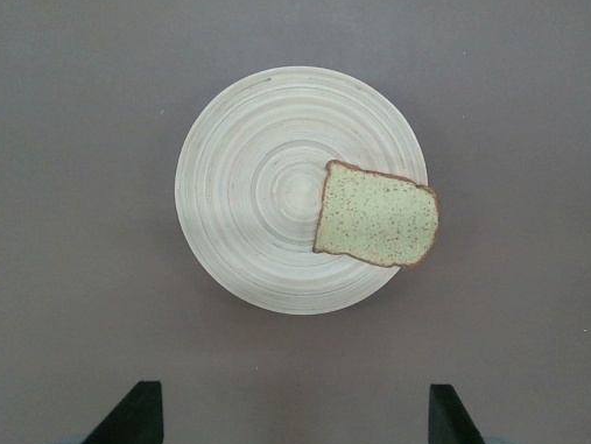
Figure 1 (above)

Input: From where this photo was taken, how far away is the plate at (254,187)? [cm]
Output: 56.6 cm from the camera.
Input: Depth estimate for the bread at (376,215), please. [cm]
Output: Maybe 53.2 cm.
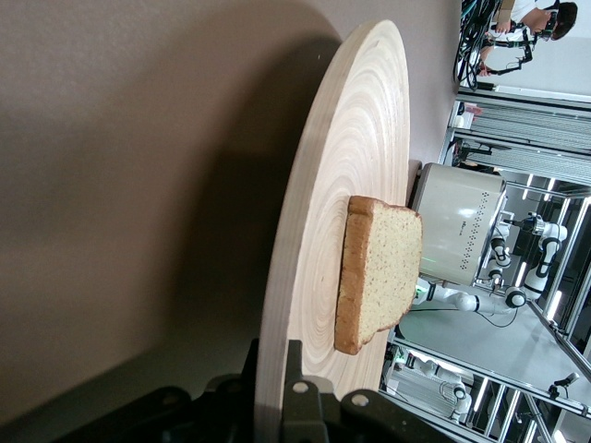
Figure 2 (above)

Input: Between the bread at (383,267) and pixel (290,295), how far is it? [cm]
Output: 17.3 cm
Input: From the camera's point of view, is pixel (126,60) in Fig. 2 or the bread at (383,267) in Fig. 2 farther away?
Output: The bread at (383,267) in Fig. 2.
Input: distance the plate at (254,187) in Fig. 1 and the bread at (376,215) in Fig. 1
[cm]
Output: 15.5 cm
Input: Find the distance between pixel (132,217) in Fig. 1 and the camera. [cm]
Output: It's about 59.2 cm away.
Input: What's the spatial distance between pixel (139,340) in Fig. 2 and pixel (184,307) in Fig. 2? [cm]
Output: Roughly 2.1 cm.
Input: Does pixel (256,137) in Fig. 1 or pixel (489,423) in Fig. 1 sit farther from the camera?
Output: Pixel (489,423) in Fig. 1 is the more distant one.
